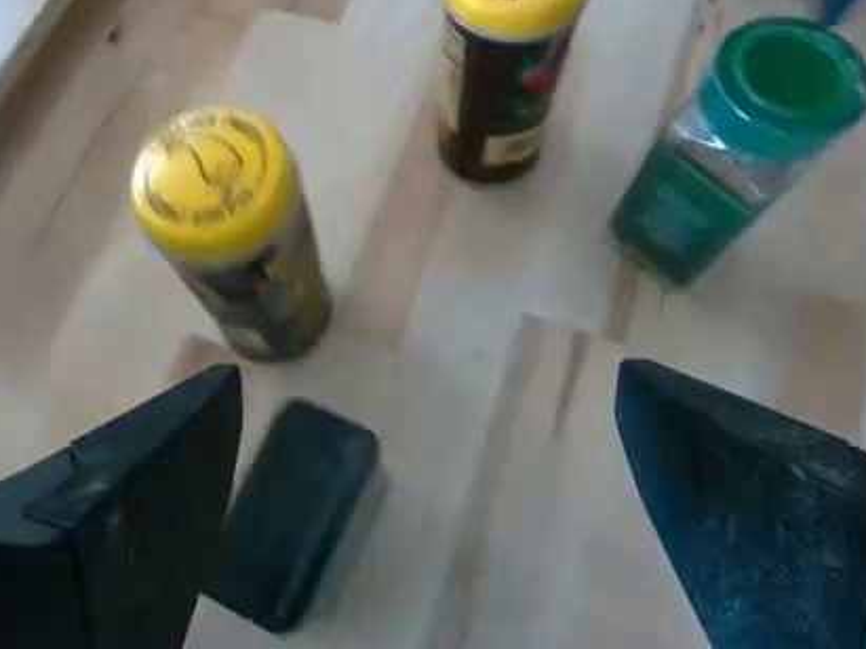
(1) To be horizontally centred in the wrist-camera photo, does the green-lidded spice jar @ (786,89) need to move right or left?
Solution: left
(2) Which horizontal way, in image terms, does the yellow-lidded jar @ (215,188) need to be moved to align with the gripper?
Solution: right
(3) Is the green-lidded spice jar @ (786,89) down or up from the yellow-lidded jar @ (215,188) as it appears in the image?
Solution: up
